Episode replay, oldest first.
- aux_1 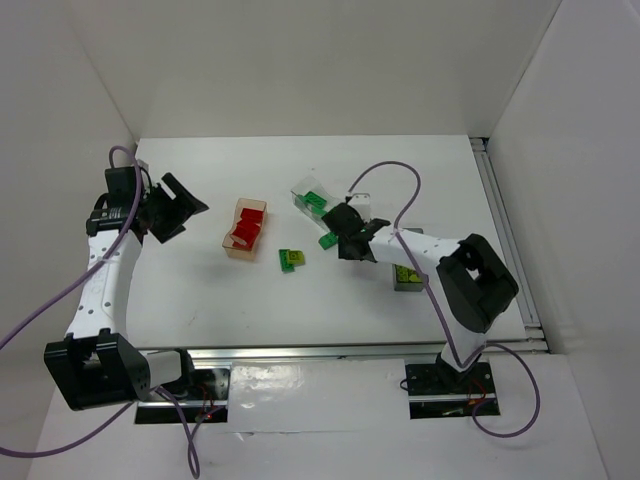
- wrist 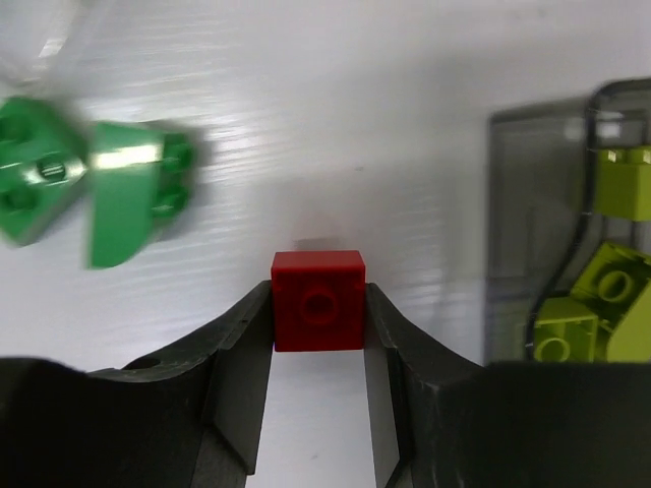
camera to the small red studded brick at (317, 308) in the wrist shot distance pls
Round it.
Roughly 5 in.
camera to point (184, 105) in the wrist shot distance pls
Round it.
Roughly 6 in.
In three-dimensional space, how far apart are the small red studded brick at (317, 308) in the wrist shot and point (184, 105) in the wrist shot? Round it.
Roughly 4 in.
